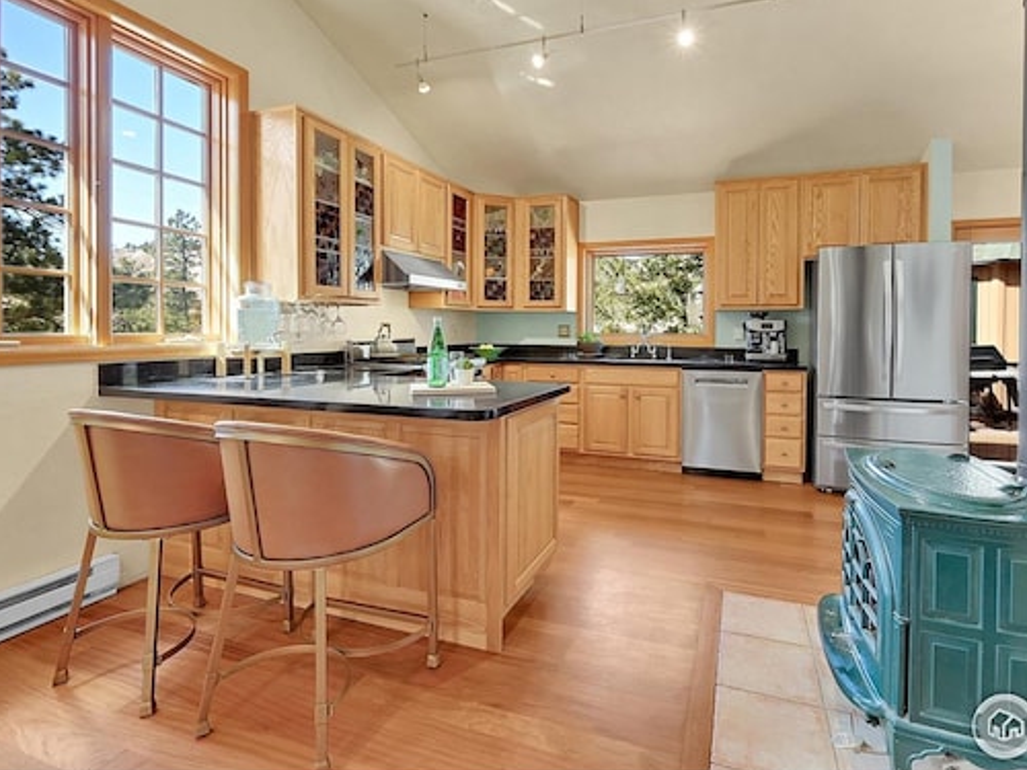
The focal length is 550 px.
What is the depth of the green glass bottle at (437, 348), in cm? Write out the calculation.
Endpoints: (437, 317), (437, 388)
True size: about 29.5 cm
Apparent size = 388 - 317 = 71 px
Depth = focal length * true size / apparent size = 550 * 29.5 / 71 = 228.5 cm
